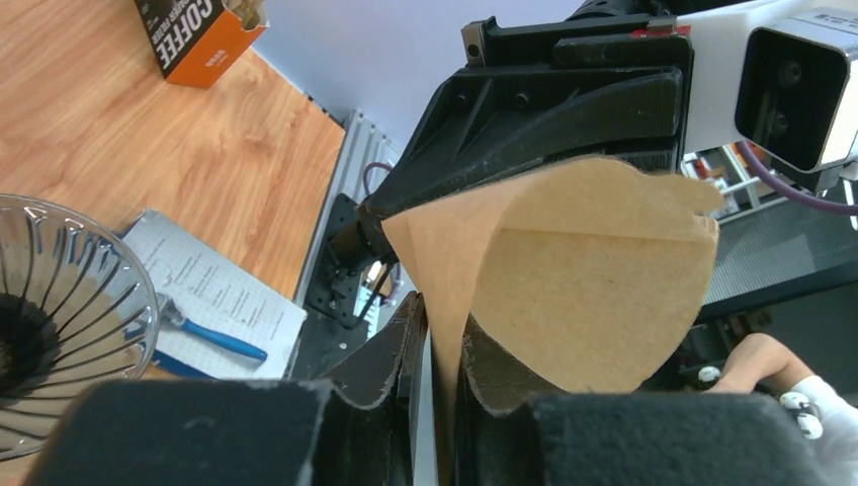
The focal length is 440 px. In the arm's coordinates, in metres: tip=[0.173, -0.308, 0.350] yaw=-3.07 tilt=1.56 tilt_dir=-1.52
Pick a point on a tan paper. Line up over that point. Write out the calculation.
Tan paper: pixel (567, 252)
Going straight down, the gripper lands at: (104, 452)
Gap right in the image ≈ 0.023 m
Gap up in the image ≈ 0.011 m
Image right, in the arm's axes = (cos(yaw), sin(yaw)) = (cos(-3.07), sin(-3.07)) = (-0.997, -0.072)
Image up, in the arm's axes = (-sin(yaw), cos(yaw)) = (0.072, -0.997)
Move = gap right × image right + gap up × image up = 0.023 × (-0.997, -0.072) + 0.011 × (0.072, -0.997) = (-0.022, -0.013) m
Target = tip + move = (0.173, -0.308) + (-0.022, -0.013) = (0.151, -0.321) m
Length of the move = √((-0.022)² + (-0.013)²) = 0.026 m
Lined up already (within 0.02 m)? 0.026 ≥ 0.02, so no
